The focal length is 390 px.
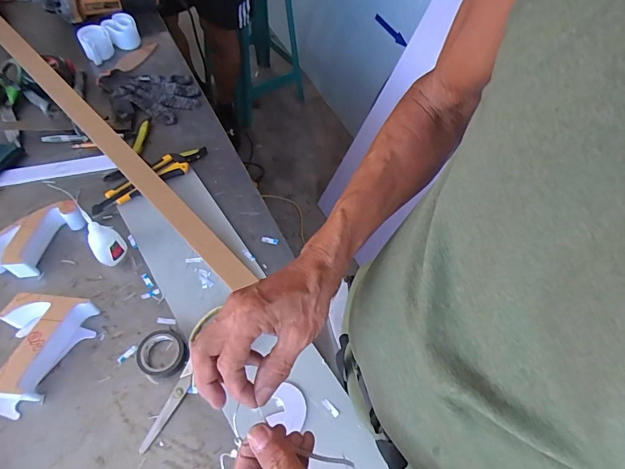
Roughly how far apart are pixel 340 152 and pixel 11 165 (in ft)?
4.32

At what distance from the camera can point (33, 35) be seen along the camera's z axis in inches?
35.67

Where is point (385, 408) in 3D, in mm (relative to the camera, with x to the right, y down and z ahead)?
(61, 143, 317)

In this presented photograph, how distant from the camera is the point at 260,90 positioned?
174.8 centimetres

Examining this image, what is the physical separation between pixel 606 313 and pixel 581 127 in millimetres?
88

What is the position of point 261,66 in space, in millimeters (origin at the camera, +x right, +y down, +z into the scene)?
(-276, -914, 2116)

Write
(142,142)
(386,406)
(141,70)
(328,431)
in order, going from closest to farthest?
1. (386,406)
2. (328,431)
3. (142,142)
4. (141,70)

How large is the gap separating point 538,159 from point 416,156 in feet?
0.64

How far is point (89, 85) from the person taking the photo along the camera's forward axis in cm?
77.6

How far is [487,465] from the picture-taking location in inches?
10.52

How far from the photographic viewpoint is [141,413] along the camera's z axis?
47.2 cm

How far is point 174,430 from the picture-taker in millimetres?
464

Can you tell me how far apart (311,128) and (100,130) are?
1.28 m

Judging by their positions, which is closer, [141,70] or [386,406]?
[386,406]

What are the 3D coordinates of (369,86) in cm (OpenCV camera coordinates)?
(33.6, -87.6, 229.8)

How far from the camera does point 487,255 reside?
0.825 feet

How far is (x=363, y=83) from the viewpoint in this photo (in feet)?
7.47

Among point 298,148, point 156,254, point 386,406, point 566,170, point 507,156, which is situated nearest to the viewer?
point 566,170

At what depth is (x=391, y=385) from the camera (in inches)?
12.42

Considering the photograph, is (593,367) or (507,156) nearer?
(593,367)

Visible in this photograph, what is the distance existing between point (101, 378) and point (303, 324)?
0.34m

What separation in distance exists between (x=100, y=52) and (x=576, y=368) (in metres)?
0.95

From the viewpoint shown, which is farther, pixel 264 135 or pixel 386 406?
pixel 264 135
